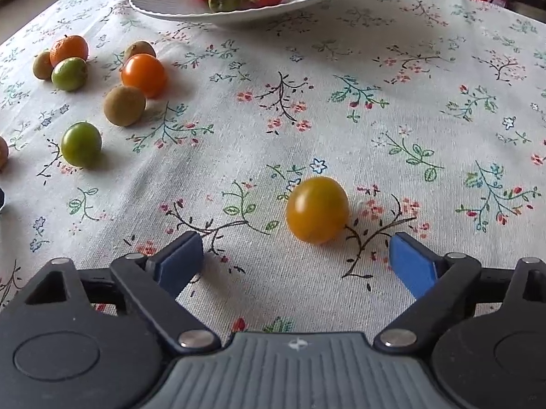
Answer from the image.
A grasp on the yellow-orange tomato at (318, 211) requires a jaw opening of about 1.2 in.
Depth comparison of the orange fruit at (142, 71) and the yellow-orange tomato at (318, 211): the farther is the orange fruit.
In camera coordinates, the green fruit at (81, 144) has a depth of 6.8 in.
